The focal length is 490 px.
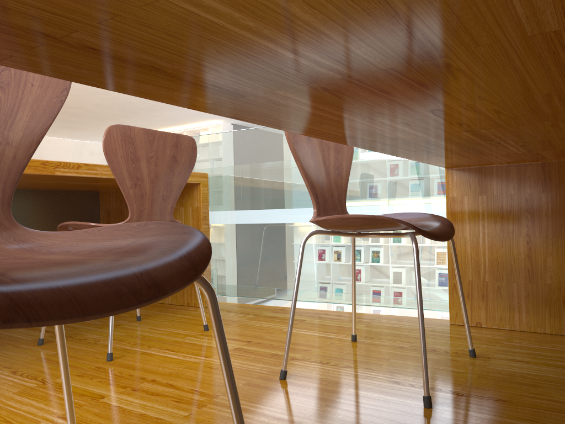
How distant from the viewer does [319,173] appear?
134 centimetres

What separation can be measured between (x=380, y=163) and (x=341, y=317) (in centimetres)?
62

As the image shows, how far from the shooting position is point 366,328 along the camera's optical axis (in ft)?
5.63

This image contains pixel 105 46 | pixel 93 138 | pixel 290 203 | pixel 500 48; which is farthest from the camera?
pixel 93 138

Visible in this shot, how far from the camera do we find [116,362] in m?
1.39

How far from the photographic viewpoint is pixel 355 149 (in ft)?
6.47

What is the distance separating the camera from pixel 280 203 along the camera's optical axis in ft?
7.02

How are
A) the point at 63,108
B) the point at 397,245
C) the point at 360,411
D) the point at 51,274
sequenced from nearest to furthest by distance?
the point at 51,274, the point at 360,411, the point at 397,245, the point at 63,108

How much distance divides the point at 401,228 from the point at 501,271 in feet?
2.33

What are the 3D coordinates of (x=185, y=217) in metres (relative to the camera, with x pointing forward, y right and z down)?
(2.24, -0.44, 0.03)

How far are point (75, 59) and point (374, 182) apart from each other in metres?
1.58

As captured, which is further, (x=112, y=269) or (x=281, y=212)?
(x=281, y=212)

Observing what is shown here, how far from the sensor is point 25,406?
3.54 feet

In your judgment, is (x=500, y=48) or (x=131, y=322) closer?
(x=500, y=48)

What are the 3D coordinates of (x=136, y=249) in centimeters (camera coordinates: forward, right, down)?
(53, -16, 4)

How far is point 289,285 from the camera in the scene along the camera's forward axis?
2.12 meters

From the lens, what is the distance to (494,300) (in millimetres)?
1659

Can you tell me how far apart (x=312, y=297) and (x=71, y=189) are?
1.28 metres

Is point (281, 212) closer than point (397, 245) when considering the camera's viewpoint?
No

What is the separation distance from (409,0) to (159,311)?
6.54 feet

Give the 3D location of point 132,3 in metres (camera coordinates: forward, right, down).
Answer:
(0.34, -0.10, -0.14)

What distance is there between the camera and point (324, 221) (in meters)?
1.18

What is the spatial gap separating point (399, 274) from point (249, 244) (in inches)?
27.3
